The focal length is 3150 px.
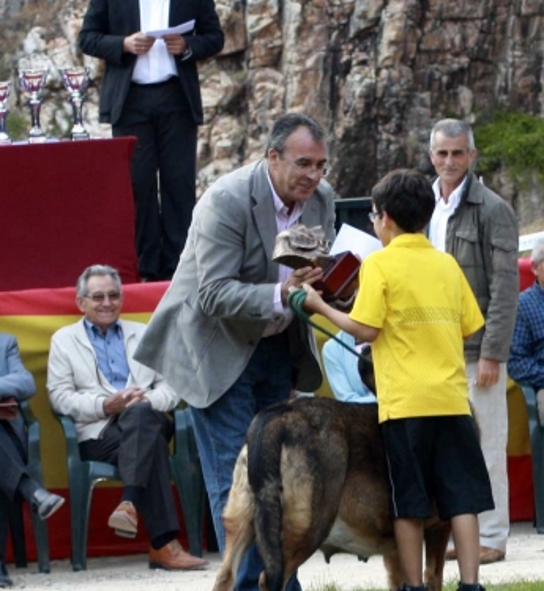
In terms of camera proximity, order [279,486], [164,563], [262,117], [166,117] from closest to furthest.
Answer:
1. [279,486]
2. [164,563]
3. [166,117]
4. [262,117]

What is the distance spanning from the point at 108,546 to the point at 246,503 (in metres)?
6.90

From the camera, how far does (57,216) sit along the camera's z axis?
64.6ft

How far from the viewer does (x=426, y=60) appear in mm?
59478

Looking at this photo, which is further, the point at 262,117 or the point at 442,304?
the point at 262,117

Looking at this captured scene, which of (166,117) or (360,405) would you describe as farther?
(166,117)

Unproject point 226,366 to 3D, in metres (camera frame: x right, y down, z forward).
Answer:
(-0.19, 0.29, 12.82)

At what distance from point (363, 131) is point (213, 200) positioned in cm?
4631

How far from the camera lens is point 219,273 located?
1256cm

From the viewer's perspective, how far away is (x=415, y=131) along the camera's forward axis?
59460mm

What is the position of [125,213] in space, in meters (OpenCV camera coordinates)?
(-0.92, -0.52, 19.83)

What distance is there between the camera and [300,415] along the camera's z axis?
40.7ft

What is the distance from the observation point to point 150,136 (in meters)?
21.1

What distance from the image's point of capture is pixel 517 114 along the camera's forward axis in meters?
60.0

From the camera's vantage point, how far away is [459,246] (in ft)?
55.7

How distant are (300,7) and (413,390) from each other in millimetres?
46233

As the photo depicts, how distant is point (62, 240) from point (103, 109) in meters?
1.49

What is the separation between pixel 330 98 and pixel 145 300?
39754 millimetres

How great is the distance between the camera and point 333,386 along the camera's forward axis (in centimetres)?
1874

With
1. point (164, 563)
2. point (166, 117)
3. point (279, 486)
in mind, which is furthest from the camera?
point (166, 117)

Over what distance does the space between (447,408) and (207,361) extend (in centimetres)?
106

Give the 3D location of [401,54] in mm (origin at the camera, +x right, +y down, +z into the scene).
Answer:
(2416, -4509, 58886)

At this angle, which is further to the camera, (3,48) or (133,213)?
(3,48)
